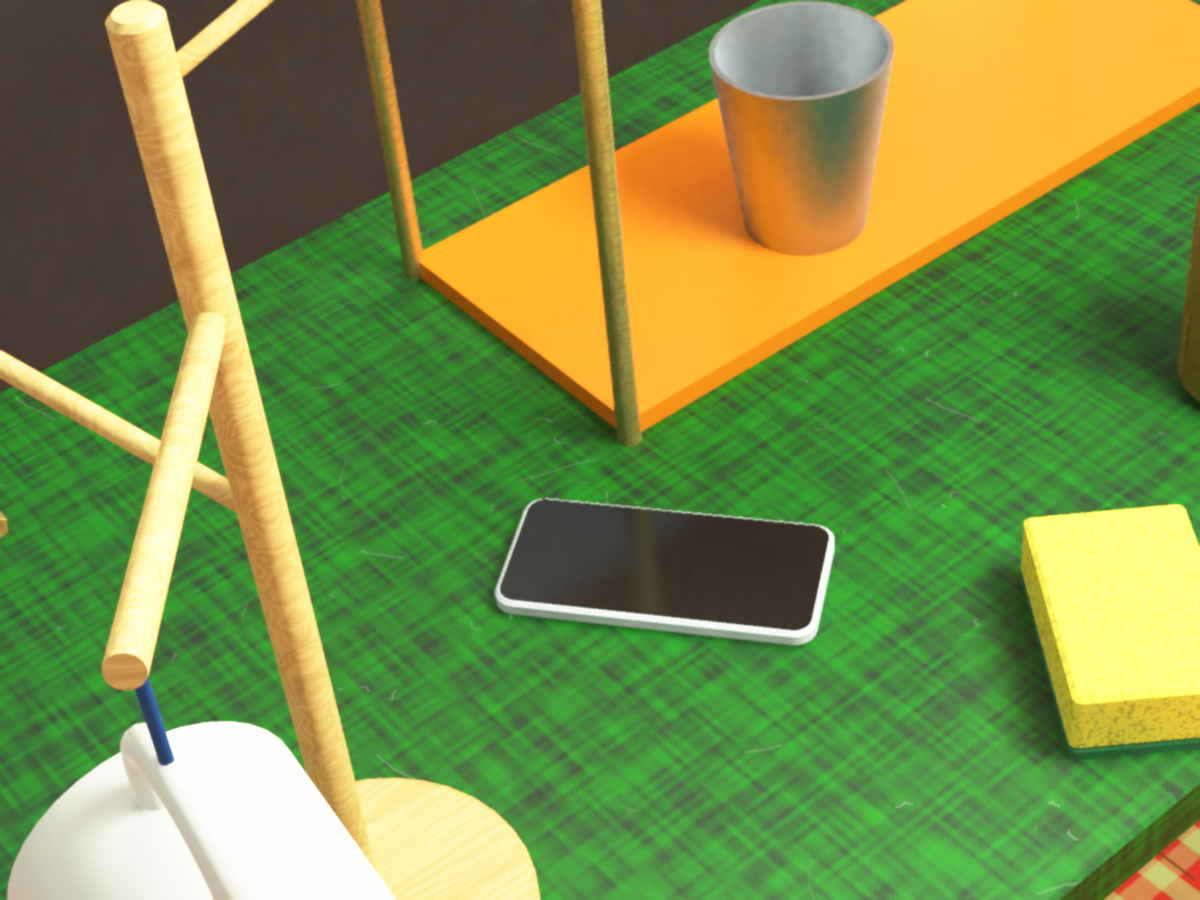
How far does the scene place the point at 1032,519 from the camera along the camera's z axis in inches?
35.79

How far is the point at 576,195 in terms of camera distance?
3.791 feet

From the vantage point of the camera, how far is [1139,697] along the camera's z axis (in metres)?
0.834

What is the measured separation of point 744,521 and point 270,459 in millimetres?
346

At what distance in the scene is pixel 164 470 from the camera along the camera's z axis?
1.756 feet

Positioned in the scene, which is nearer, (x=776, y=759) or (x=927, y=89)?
(x=776, y=759)

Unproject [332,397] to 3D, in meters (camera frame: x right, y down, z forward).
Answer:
(-0.131, -0.026, 1.064)

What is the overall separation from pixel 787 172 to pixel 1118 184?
0.656 ft

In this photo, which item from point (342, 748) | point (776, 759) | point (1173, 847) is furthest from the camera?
point (1173, 847)

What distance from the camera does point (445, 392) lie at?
106.0cm

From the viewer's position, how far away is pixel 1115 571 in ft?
2.897

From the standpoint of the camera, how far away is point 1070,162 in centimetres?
114.1

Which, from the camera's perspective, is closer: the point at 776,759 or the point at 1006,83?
the point at 776,759

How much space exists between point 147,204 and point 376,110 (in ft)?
1.671

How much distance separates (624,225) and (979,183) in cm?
18.7

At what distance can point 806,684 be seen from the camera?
899 mm

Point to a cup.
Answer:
(803, 139)

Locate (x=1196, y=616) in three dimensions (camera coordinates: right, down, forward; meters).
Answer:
(0.237, 0.066, 0.861)

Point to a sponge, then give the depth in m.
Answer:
(1118, 627), 0.860 m
